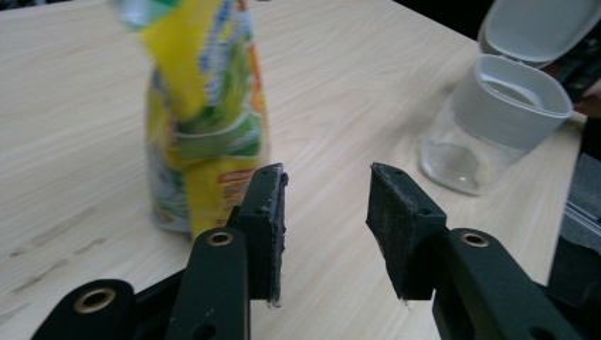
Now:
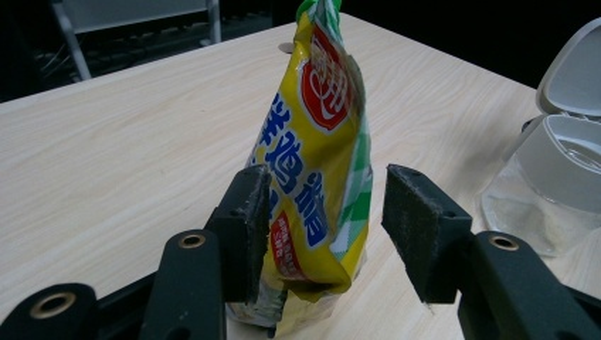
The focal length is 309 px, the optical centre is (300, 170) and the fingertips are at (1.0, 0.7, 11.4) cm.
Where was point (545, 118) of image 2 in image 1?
[478, 58]
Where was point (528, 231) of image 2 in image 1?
[459, 173]
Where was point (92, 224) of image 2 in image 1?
[25, 141]
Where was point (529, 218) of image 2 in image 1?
[462, 161]
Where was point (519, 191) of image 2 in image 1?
[453, 134]
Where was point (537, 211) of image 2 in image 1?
[469, 154]
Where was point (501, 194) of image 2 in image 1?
[438, 139]
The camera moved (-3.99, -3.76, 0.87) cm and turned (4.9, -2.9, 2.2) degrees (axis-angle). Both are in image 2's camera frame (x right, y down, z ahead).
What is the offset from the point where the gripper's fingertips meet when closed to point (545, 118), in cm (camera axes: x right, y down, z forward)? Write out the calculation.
Same point in image 1: (478, 58)
Lens distortion: small
Without the rotation = (478, 58) rotated by (-4.9, 2.9, -2.2) degrees = (490, 77)
Disparity in x = 490 - 545 = -55 px
Pixels from centre = 490 - 300 = 190 px
Depth = (focal length * move right - pixels from centre * move ahead) / disparity = (309 * (-3.99) - 190 * 0.87) / (-55) = (-1232.91 - 165.3) / (-55) = -1398.21 / (-55) = 25.4 cm
Right of the camera: about 20.3 cm
Down from the camera: about -4.3 cm
Offset = (right, down, depth) - fingertips = (20.3, -4.3, 25.4) - (1.0, 0.7, 11.4) = (19.3, -5.0, 14.0) cm
Would the fingertips close on that exact spot? no
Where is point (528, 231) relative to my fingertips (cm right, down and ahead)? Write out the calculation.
Same point in image 1: (459, 173)
Lens distortion: small
Without the rotation = (459, 173) rotated by (-4.9, 2.9, -2.2) degrees = (480, 193)
Disparity in x = 480 - 528 = -48 px
Pixels from centre = 480 - 300 = 180 px
Depth = (focal length * move right - pixels from centre * move ahead) / disparity = (309 * (-3.99) - 180 * 0.87) / (-48) = (-1232.91 - 156.6) / (-48) = -1389.51 / (-48) = 28.9 cm
Right of the camera: about 21.5 cm
Down from the camera: about 5.8 cm
Offset = (right, down, depth) - fingertips = (21.5, 5.8, 28.9) - (1.0, 0.7, 11.4) = (20.5, 5.1, 17.5) cm
Would the fingertips close on that exact spot? no
